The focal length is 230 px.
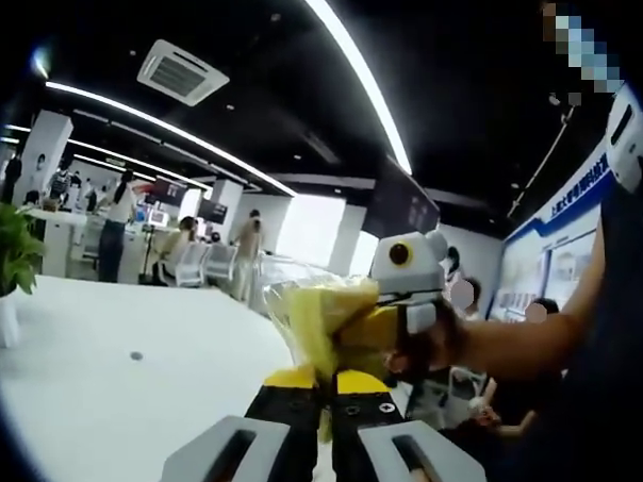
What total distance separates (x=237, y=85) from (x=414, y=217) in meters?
2.38

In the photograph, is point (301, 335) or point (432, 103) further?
point (432, 103)

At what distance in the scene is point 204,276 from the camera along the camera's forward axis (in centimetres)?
262.3

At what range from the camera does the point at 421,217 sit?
1053 millimetres

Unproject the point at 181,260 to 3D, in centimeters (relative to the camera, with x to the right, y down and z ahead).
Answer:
(-150.6, 18.0, 208.3)

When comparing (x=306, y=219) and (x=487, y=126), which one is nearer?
(x=487, y=126)

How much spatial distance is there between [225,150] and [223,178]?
202.4cm

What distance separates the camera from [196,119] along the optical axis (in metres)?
2.74

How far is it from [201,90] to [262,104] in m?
0.86

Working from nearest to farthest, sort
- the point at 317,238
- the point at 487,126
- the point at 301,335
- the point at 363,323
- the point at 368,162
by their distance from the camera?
the point at 301,335
the point at 363,323
the point at 487,126
the point at 368,162
the point at 317,238

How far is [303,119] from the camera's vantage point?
2.67 metres

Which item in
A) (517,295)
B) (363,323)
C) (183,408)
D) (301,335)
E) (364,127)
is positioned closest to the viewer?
(301,335)

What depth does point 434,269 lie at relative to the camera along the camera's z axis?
20.9 centimetres

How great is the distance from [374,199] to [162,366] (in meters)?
0.87

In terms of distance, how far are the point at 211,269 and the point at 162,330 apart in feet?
8.33

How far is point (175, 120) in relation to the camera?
2.73 metres

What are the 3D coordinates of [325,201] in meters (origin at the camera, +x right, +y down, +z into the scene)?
(0.086, -0.921, 5.235)

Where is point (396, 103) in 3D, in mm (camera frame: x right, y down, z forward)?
(739, -1399, 1877)

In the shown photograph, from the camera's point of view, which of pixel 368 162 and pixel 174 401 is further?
pixel 368 162

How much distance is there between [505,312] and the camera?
2040mm

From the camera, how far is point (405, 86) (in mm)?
1607

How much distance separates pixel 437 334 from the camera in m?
0.21

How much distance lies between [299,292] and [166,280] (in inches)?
104.94
